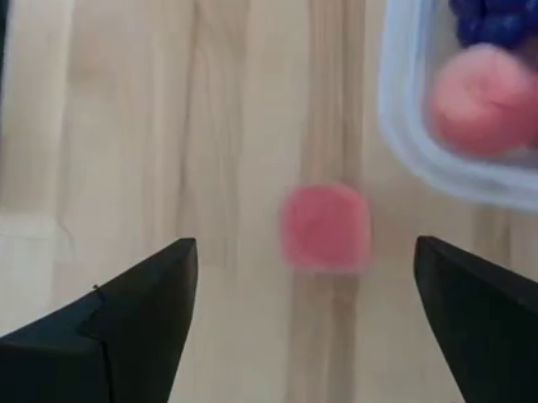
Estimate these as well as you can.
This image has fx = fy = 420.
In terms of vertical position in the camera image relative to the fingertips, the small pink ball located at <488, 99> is further up.
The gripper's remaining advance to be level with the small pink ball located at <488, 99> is 0.013 meters.
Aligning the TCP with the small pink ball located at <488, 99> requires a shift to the right.
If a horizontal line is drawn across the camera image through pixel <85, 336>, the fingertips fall above it.
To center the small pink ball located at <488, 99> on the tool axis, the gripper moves 0.048 meters right and 0.038 meters up.
